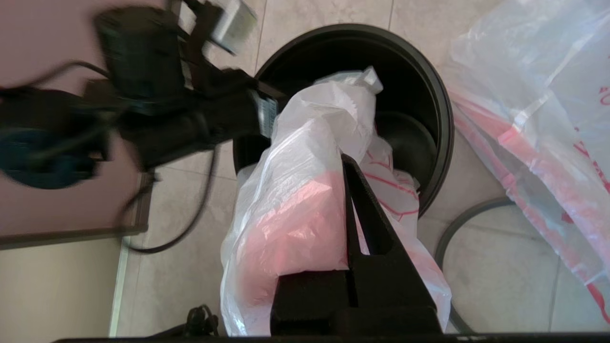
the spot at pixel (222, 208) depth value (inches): 29.3
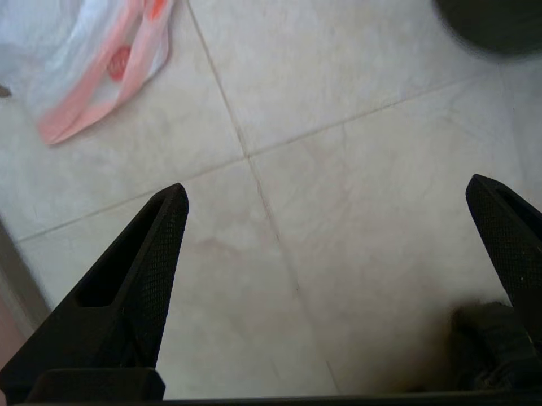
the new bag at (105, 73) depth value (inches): 15.1
